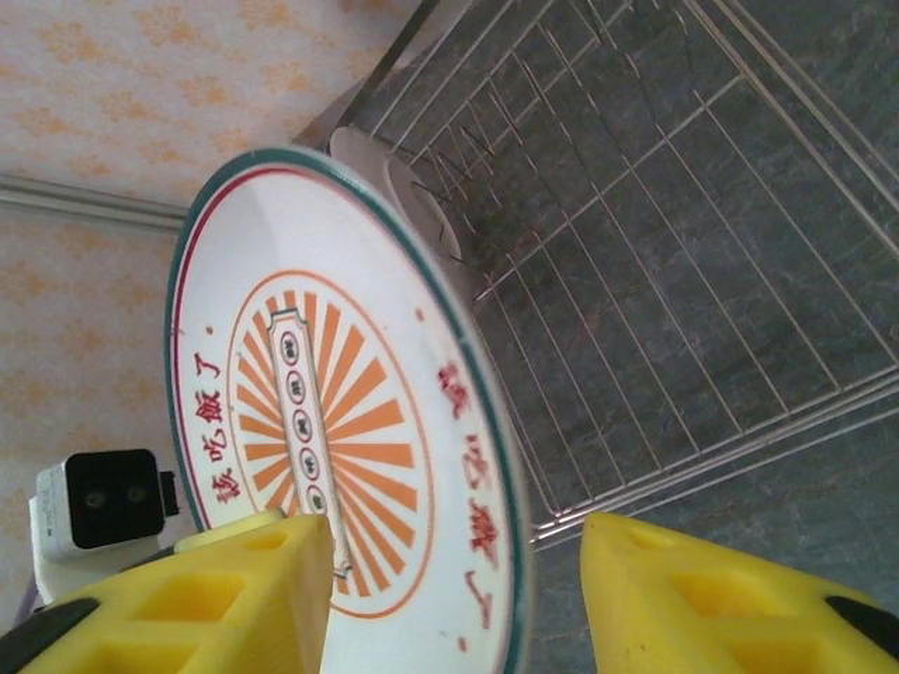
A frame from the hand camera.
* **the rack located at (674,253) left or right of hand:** right
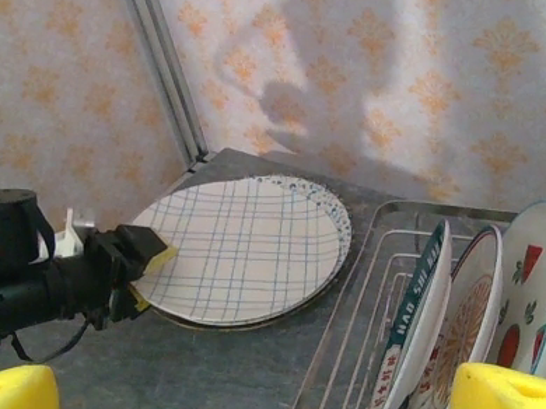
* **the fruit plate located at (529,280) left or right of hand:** right
